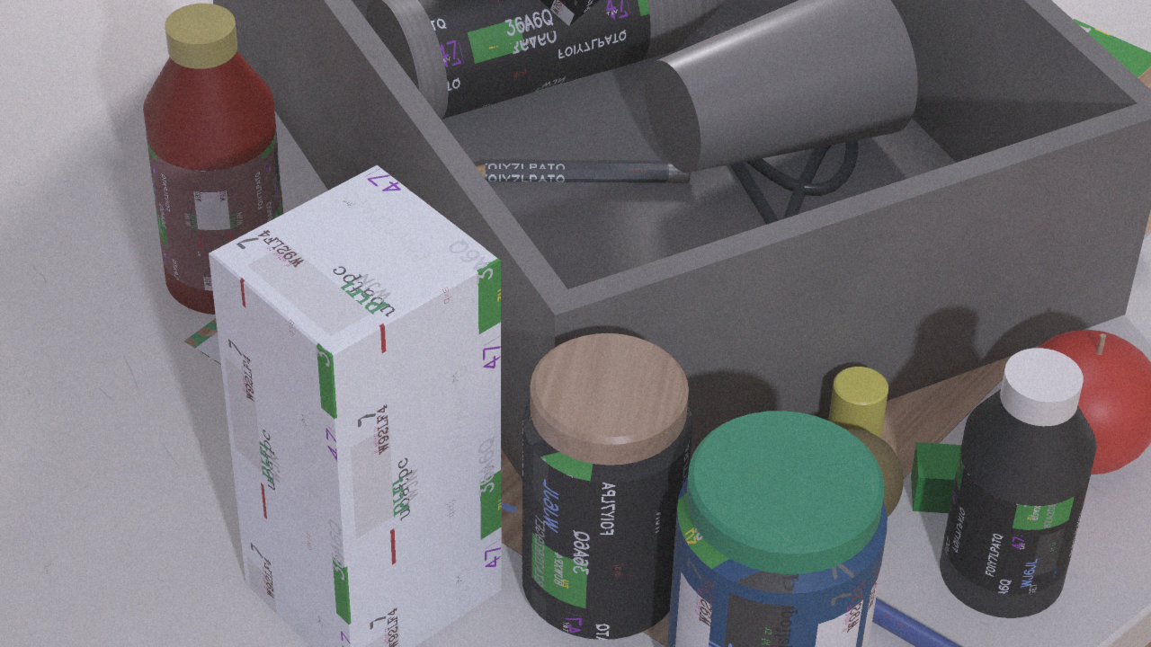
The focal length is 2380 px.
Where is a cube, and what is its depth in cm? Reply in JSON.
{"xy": [933, 476], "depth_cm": 100.5}
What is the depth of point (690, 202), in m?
1.161
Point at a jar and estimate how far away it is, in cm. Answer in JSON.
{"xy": [778, 536], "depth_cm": 85.2}
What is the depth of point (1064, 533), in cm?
94.9
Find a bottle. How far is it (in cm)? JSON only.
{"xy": [1020, 489], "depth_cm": 92.5}
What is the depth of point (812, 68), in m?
1.127
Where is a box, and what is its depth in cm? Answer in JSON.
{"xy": [363, 413], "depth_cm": 85.0}
